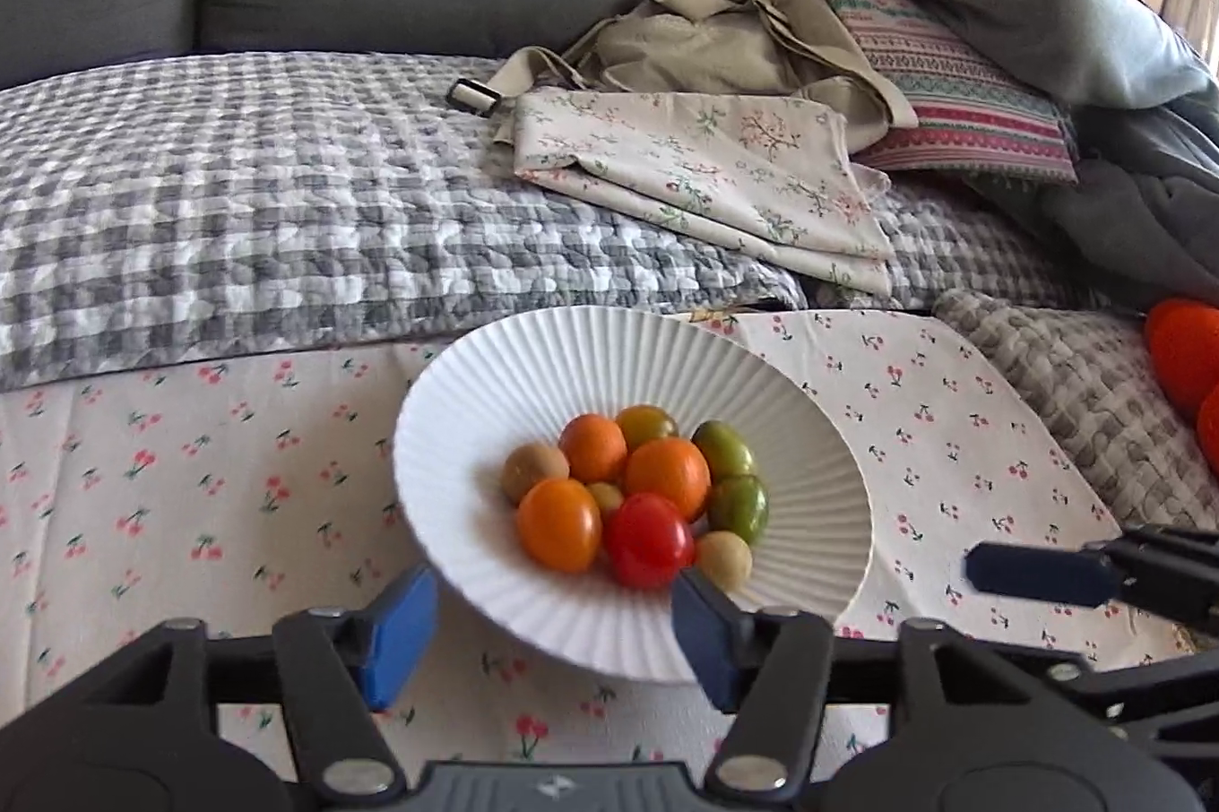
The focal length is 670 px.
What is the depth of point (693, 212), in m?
0.447
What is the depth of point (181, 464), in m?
0.286
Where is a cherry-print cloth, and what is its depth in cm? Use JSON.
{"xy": [27, 531], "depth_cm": 23.9}
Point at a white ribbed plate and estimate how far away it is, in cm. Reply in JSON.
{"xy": [520, 376], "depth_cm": 32.8}
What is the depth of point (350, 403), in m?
0.332
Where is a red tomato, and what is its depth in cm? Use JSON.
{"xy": [644, 539], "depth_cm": 25.3}
